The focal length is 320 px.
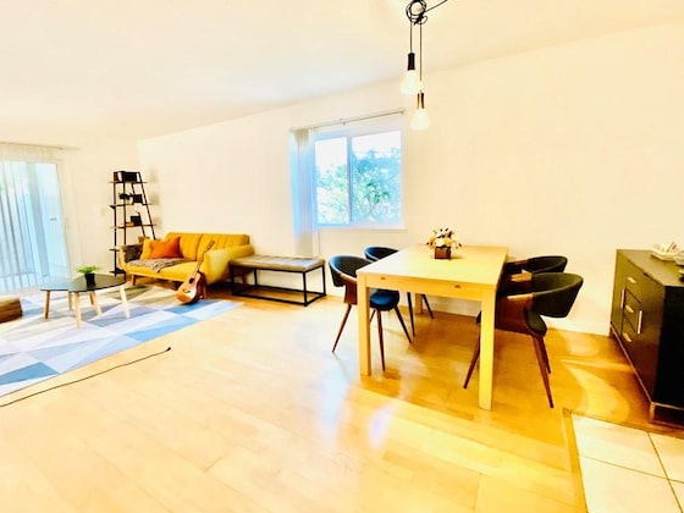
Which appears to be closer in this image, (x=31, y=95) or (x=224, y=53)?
(x=224, y=53)

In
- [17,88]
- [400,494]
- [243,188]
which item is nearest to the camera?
[400,494]

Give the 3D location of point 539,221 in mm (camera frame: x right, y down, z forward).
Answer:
(1810, -329, 2904)

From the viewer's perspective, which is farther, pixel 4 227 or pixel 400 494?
pixel 4 227

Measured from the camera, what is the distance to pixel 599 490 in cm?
140

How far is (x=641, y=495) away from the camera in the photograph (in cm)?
137

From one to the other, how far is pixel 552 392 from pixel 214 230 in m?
4.85

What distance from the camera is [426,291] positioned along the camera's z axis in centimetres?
201

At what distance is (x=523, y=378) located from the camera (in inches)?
87.4

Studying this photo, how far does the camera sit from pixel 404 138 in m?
3.40

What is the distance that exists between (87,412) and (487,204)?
3.51 m

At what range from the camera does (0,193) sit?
4653 mm

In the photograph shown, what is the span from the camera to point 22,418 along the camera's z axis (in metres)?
1.94

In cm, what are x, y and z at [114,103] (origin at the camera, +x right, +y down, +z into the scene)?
(-265, -180, 362)

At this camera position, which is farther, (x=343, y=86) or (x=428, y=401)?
(x=343, y=86)

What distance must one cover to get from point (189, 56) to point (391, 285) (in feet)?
8.21

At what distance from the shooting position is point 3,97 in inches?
125

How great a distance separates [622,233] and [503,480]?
2327 mm

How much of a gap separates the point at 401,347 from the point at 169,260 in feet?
12.6

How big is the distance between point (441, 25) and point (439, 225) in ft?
5.83

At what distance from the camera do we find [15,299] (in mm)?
3696

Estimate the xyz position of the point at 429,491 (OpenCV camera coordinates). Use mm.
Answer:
(374, 998, 1404)

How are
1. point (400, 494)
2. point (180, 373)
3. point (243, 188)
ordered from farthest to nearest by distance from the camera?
point (243, 188)
point (180, 373)
point (400, 494)
